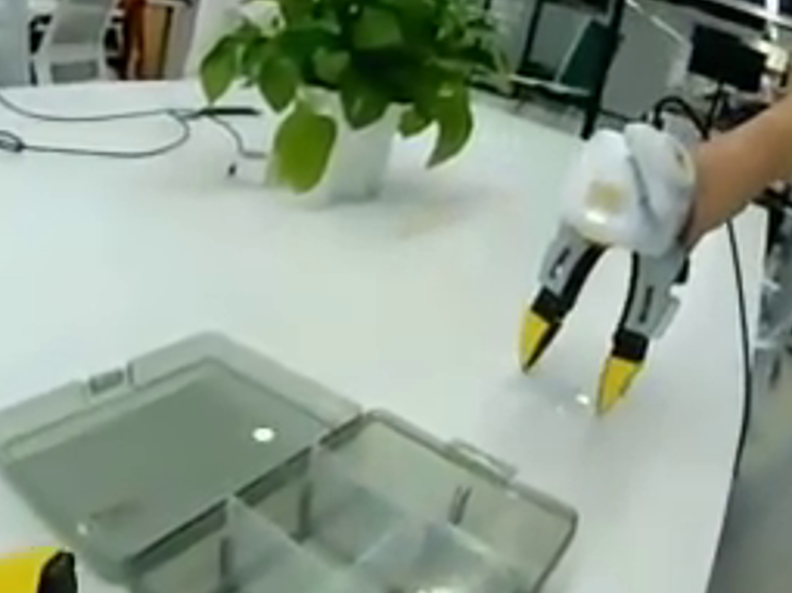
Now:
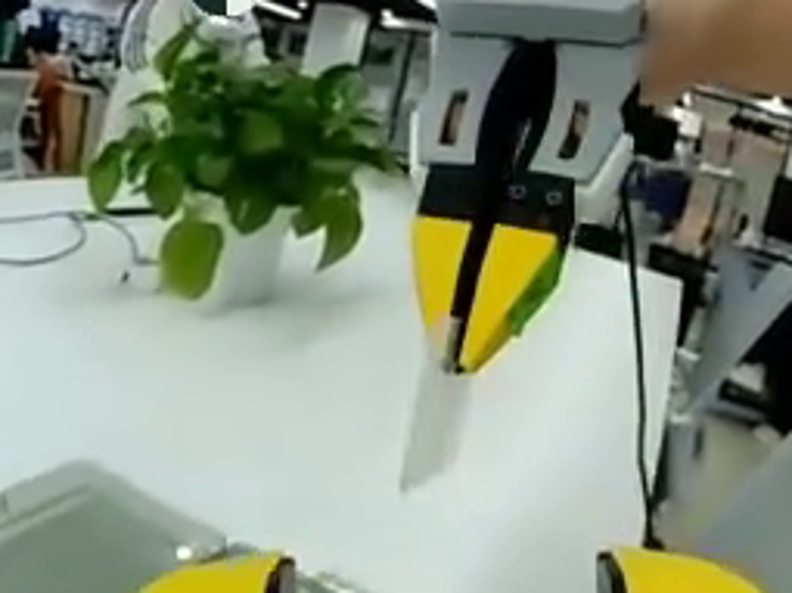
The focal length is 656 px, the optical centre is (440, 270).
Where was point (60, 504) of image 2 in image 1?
[187, 374]
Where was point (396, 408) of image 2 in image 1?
[505, 301]
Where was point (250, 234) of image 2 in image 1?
[361, 129]
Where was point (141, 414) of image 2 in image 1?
[259, 295]
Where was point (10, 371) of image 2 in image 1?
[124, 253]
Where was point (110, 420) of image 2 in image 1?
[228, 300]
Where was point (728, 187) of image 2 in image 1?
out of view
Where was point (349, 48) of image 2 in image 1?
out of view
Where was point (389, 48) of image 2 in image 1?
out of view
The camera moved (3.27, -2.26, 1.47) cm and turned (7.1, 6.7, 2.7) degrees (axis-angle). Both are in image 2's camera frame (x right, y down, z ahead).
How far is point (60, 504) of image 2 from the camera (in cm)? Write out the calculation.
Match in image 1: (187, 374)
Lens distortion: too large to triangulate
Depth by eye ~ 29.7 cm
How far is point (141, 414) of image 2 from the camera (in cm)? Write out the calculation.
Match in image 1: (259, 295)
Lens distortion: too large to triangulate
Depth by eye ~ 45.5 cm
